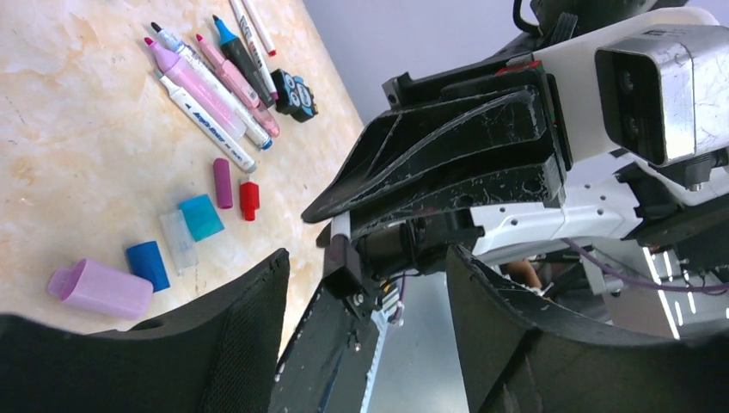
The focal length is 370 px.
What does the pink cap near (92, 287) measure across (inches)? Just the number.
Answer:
1
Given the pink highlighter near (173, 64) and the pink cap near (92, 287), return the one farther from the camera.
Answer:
pink highlighter
